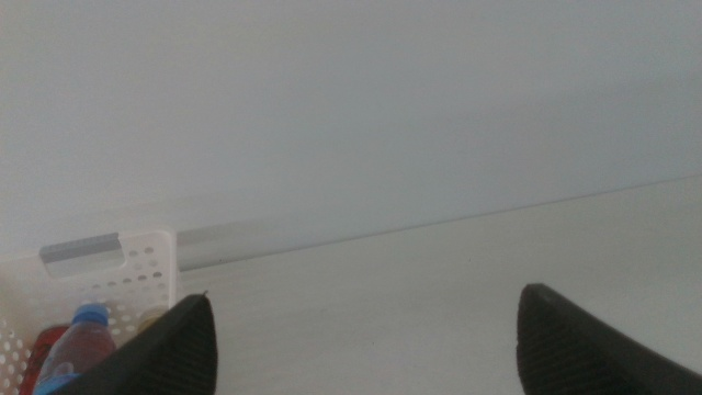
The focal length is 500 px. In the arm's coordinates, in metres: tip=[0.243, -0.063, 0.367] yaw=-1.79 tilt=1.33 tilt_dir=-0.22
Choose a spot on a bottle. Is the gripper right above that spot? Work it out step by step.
Bottle: at (83, 346)
Going straight down, the gripper lands: below the picture
Error right in the picture ≈ -0.256 m
Error up in the picture ≈ 0.219 m
Picture right, in the arm's axes = (cos(yaw), sin(yaw)) = (cos(-1.79), sin(-1.79)) = (-0.217, -0.976)
Picture up, in the arm's axes = (-sin(yaw), cos(yaw)) = (0.976, -0.217)
Move = error right × picture right + error up × picture up = -0.256 × (-0.217, -0.976) + 0.219 × (0.976, -0.217) = (0.269, 0.202) m
Goal = tip + move = (0.243, -0.063) + (0.269, 0.202) = (0.512, 0.139) m
Distance to move = √(0.269² + 0.202²) = 0.336 m
Lined up (within 0.02 m)? 0.336 ≥ 0.02, so no
